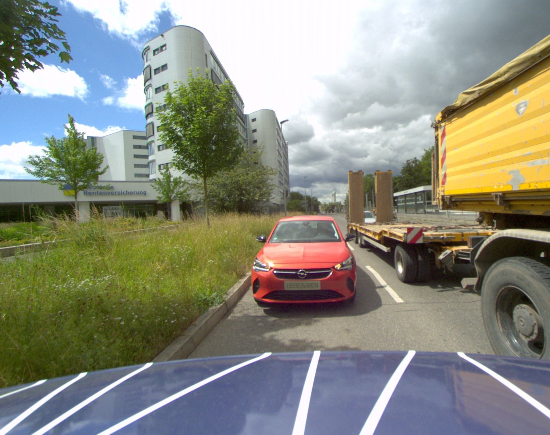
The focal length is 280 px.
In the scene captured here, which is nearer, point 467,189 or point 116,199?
point 467,189

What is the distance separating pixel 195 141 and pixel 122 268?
18.9ft

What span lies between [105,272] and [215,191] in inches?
548

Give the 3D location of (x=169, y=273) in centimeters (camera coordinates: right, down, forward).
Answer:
(-201, 110, 597)

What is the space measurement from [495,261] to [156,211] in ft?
158

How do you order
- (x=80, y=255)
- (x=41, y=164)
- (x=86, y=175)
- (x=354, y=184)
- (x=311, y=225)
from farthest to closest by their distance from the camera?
1. (x=86, y=175)
2. (x=41, y=164)
3. (x=354, y=184)
4. (x=80, y=255)
5. (x=311, y=225)

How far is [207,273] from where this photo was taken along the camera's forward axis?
6309 mm

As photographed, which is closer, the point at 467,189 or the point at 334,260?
the point at 467,189

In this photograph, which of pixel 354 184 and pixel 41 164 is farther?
pixel 41 164

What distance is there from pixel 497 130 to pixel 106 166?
2044 centimetres

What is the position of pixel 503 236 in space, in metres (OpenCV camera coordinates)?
(2.29, 0.19, 2.47)

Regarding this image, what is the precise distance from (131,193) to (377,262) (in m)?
36.7

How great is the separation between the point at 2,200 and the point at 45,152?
23.0 meters

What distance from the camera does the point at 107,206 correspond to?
4477cm

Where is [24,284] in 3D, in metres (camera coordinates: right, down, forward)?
(-3.96, 1.08, 5.28)

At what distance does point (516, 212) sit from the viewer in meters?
1.98

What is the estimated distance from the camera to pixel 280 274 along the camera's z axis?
13.6 ft

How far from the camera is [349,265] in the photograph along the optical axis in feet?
14.4

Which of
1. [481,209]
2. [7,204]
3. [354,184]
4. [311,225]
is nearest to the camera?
[481,209]

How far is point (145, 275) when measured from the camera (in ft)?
19.2

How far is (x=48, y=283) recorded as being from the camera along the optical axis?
5.85 meters

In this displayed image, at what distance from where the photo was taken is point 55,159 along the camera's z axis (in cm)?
1787

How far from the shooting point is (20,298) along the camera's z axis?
5.00 meters
